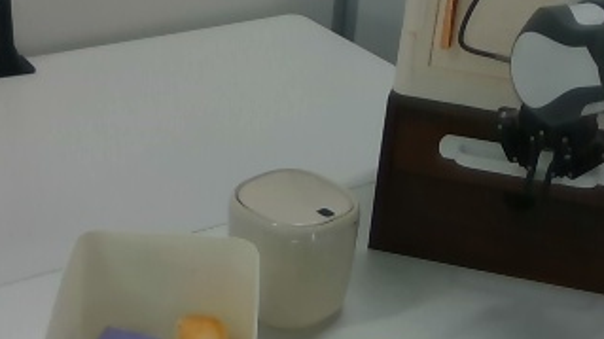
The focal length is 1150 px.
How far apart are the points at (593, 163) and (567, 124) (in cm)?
8.0
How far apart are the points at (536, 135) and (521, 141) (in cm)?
5.0
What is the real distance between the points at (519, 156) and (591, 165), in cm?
7.8
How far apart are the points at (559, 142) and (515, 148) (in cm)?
5.4
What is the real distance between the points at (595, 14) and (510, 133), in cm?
27.3
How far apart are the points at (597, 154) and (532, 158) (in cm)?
7.1
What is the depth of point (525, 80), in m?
0.994
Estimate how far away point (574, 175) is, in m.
1.252
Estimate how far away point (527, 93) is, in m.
1.000
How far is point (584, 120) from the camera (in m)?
1.169
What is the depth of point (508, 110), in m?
1.236
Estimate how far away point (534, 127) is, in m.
1.222
